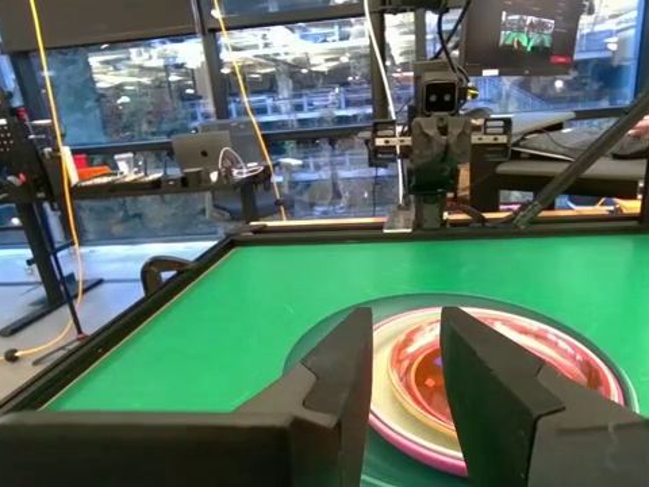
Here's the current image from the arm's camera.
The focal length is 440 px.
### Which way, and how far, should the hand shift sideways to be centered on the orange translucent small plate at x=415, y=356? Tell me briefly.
Estimate: 1.2 in to the right.

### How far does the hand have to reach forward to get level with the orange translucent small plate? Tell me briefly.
7.6 in or so.

